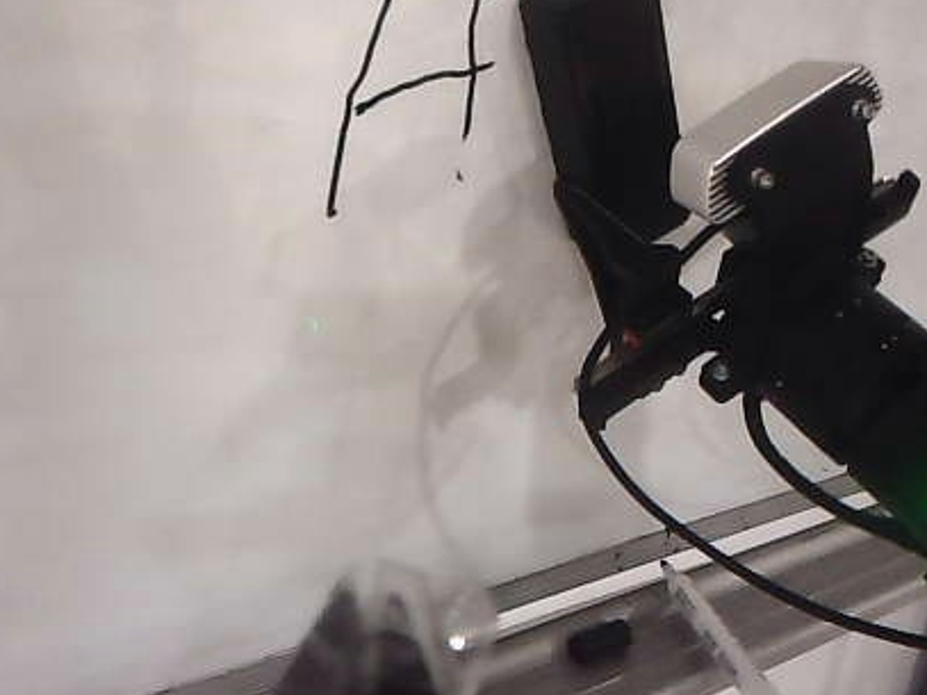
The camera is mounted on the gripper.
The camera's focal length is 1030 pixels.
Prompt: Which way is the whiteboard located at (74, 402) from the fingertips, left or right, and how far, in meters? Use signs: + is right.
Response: -0.128

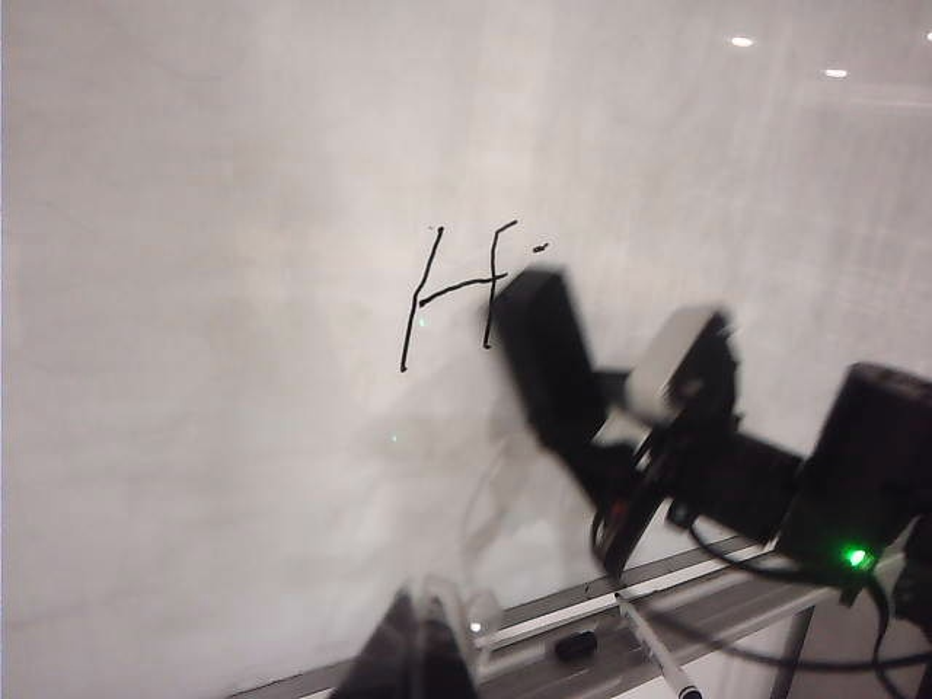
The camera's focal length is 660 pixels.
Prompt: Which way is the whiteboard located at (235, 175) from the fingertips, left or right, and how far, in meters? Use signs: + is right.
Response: -0.105

